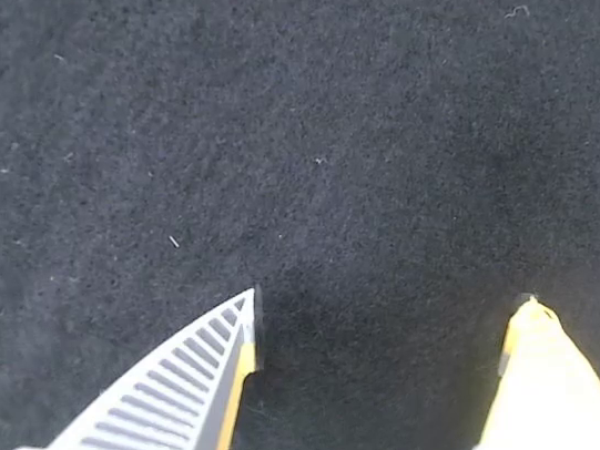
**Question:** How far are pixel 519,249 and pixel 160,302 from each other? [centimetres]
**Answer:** approx. 10.6 centimetres

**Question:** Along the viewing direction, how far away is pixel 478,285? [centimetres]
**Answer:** approx. 15.1 centimetres

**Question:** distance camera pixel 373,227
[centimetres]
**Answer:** approx. 14.5 centimetres

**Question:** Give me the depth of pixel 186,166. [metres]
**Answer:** approx. 0.135 metres

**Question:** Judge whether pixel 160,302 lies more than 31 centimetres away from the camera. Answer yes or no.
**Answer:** no

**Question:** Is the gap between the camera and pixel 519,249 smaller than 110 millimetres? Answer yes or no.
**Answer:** no

